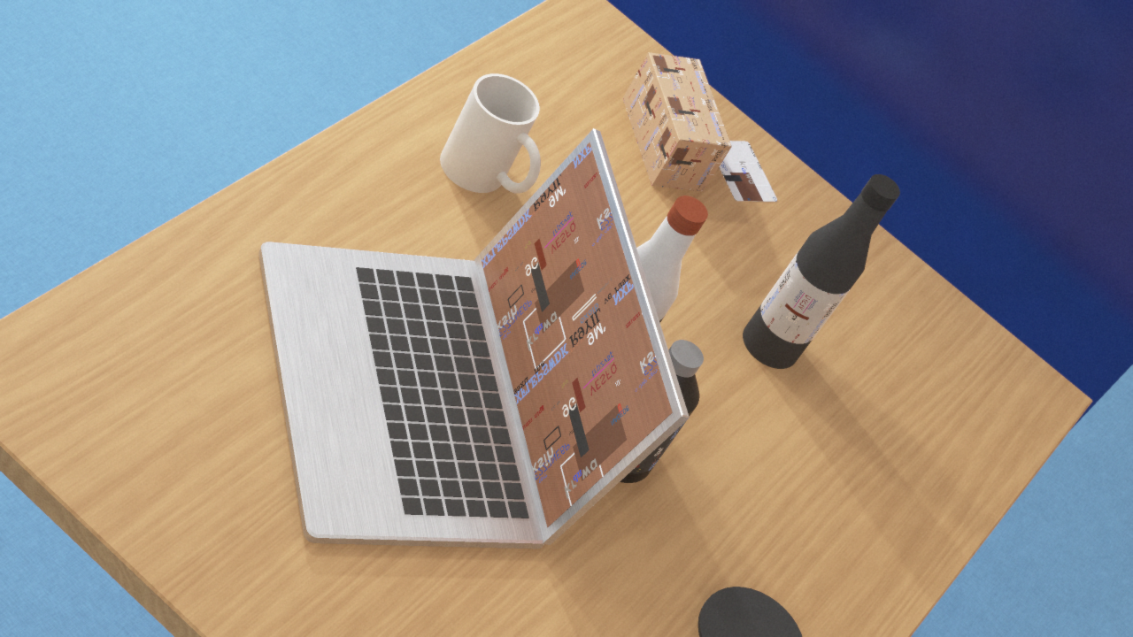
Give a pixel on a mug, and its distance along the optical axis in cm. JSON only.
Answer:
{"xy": [492, 136], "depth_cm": 183.2}

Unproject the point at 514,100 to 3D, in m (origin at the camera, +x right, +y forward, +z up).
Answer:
(-0.050, 1.876, 0.210)

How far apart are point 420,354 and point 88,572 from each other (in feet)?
2.605

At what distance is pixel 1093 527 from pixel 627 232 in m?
1.657

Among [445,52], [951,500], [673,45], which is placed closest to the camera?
[951,500]

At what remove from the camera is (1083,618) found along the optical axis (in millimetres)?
2905

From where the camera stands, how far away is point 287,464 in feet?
5.219

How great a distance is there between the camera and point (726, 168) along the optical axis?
205.6 cm

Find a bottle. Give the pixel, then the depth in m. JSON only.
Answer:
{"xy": [818, 279], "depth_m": 1.801}

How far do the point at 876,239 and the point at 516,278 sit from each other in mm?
504

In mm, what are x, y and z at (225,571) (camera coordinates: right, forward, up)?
(-263, 1503, -195)

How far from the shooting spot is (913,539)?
1812 millimetres

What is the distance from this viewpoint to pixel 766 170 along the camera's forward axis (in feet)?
6.830

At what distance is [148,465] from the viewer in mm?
1538

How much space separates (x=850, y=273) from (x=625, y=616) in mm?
396

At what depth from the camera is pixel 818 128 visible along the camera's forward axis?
2212 millimetres

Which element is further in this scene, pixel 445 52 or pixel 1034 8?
pixel 445 52

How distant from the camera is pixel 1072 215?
207.9 centimetres

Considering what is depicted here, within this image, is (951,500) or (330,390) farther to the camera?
(951,500)
